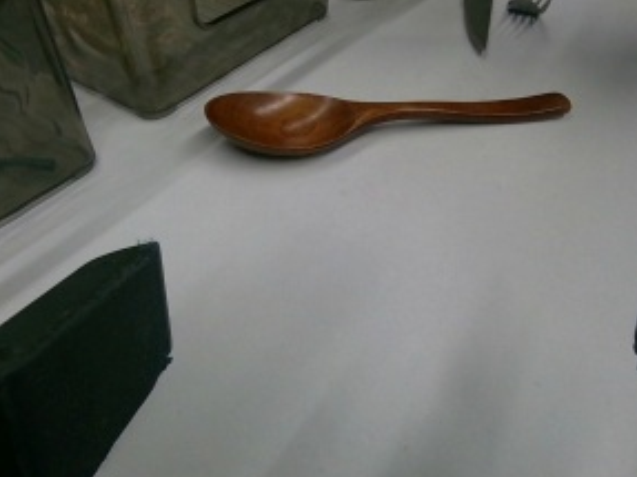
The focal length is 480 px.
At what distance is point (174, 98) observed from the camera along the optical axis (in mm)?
231

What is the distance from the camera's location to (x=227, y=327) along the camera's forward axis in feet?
0.53

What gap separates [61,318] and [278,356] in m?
0.10

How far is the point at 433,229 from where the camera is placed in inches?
7.55

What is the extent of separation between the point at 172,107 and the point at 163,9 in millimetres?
45

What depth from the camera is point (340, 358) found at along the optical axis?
0.15 m

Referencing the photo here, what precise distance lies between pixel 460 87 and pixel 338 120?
3.39 inches

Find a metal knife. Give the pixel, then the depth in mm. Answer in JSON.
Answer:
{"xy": [478, 7], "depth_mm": 322}

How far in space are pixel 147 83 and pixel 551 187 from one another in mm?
187

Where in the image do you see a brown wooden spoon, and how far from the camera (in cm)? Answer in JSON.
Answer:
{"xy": [334, 118], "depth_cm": 21.8}

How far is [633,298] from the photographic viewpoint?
17.2 centimetres

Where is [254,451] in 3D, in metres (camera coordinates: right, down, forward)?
(-0.018, 0.059, 0.137)

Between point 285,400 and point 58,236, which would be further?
point 58,236

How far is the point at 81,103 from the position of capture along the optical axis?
23.9 centimetres

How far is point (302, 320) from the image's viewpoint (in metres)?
0.16

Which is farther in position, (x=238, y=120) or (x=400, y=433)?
(x=238, y=120)

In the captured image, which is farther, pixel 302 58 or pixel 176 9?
pixel 302 58

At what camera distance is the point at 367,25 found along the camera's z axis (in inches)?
11.85

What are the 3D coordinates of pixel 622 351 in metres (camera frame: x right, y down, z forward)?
(0.105, 0.039, 0.158)
